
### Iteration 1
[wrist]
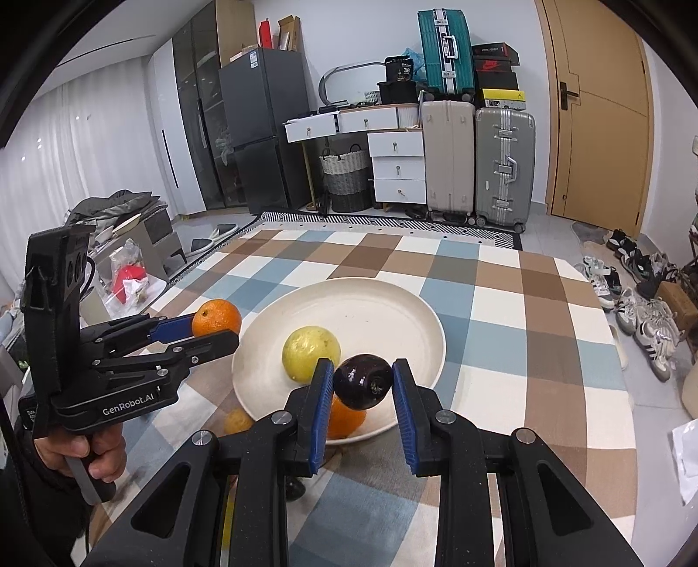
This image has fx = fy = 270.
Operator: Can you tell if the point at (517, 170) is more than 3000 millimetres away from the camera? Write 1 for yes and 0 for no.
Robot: 0
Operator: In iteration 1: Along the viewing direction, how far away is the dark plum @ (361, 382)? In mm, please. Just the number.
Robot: 115
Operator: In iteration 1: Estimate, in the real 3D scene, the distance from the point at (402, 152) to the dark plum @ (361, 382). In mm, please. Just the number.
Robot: 1820

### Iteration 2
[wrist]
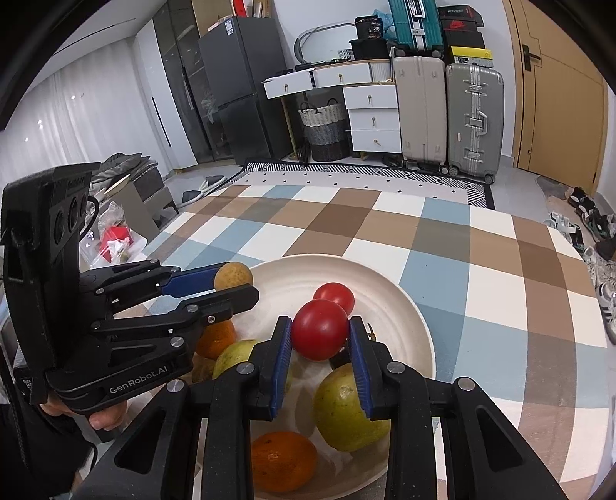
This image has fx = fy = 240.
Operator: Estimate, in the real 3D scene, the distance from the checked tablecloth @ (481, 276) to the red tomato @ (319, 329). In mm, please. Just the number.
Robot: 191
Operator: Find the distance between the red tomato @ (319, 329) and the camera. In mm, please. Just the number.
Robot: 118
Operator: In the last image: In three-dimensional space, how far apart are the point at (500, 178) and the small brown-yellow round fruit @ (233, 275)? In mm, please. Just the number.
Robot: 1929
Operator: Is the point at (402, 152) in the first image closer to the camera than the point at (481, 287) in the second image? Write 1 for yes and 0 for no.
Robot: 0
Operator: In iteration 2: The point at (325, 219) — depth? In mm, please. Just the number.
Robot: 324
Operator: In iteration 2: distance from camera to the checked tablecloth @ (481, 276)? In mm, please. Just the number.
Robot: 206
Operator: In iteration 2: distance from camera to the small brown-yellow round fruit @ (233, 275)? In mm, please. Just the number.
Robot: 156
